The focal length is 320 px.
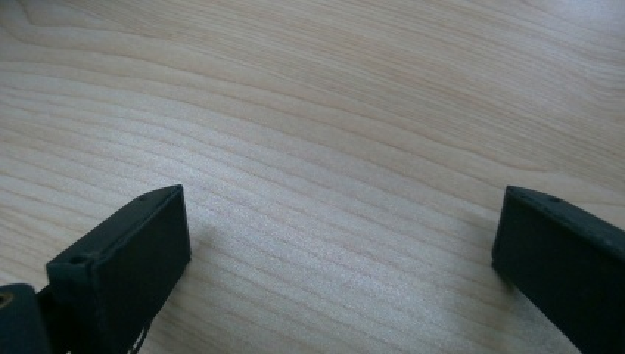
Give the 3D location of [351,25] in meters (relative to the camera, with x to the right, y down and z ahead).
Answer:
(0.018, -0.067, 0.143)

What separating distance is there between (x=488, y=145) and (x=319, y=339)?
0.088 m

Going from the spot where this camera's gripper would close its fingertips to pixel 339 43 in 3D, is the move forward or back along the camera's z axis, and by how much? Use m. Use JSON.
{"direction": "forward", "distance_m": 0.026}

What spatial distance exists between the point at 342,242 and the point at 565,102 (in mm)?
104

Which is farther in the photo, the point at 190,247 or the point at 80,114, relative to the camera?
the point at 80,114

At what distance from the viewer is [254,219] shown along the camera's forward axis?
10.3 centimetres

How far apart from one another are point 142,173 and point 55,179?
3.0 cm

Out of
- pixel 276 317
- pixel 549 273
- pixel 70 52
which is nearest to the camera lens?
pixel 549 273

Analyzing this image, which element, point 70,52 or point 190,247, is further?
point 70,52

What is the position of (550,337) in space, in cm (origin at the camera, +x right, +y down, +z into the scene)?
(6.5, 4.4, 8.7)

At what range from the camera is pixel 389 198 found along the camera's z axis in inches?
4.17

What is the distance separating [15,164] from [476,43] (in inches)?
7.29

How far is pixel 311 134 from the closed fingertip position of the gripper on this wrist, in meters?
0.024

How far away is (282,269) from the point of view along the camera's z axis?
9.6cm

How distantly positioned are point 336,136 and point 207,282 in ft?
0.213

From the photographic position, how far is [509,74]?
5.10 inches

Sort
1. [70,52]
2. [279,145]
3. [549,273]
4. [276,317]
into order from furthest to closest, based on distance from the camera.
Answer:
[70,52] > [279,145] > [276,317] > [549,273]

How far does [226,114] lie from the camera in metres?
0.121

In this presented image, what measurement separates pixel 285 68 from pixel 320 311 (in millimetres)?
93

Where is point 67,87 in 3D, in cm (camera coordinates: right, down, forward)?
(-9.8, -3.6, 12.7)

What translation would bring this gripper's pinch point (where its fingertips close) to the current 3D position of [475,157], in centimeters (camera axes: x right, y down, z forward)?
(4.9, -1.3, 0.0)

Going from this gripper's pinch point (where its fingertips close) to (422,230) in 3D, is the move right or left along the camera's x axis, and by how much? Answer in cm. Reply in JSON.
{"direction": "right", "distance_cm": 2.6}

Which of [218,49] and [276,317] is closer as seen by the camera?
[276,317]

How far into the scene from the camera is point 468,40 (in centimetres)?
13.9

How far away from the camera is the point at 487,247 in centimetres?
9.8

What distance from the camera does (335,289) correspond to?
9.3 centimetres

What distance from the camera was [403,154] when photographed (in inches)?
4.47
